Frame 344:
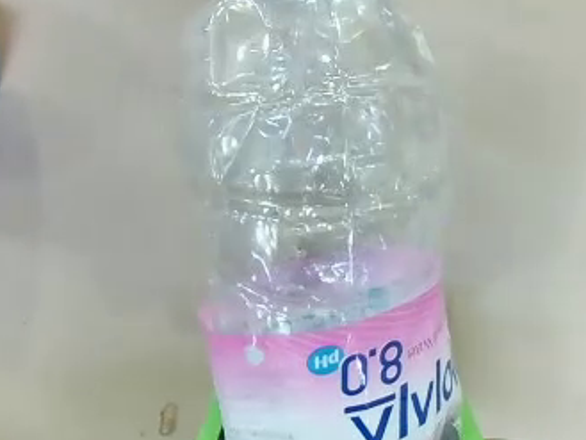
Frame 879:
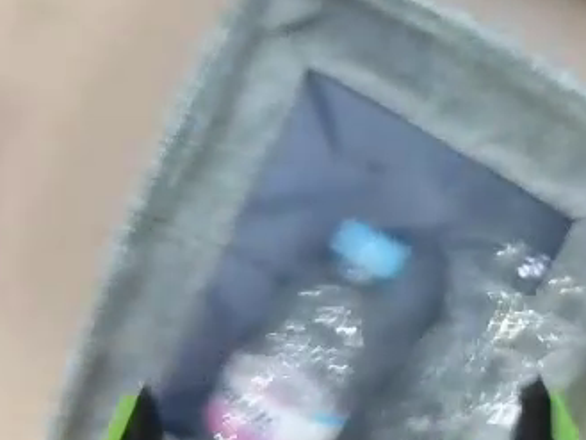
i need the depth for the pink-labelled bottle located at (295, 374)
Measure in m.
0.282

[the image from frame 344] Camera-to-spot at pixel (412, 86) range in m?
0.117

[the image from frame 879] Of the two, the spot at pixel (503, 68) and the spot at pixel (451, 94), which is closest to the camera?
spot at pixel (503, 68)

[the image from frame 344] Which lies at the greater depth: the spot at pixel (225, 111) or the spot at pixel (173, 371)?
spot at pixel (173, 371)

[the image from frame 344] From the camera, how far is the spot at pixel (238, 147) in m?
0.115

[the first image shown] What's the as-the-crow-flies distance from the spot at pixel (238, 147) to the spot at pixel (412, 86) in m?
0.034

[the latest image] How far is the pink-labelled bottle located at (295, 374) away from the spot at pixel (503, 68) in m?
0.158

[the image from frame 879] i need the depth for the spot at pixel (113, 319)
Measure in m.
0.286

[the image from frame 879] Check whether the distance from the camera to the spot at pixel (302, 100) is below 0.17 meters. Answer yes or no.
No.

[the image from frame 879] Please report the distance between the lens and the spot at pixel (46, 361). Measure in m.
0.347

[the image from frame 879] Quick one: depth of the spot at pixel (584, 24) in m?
0.298

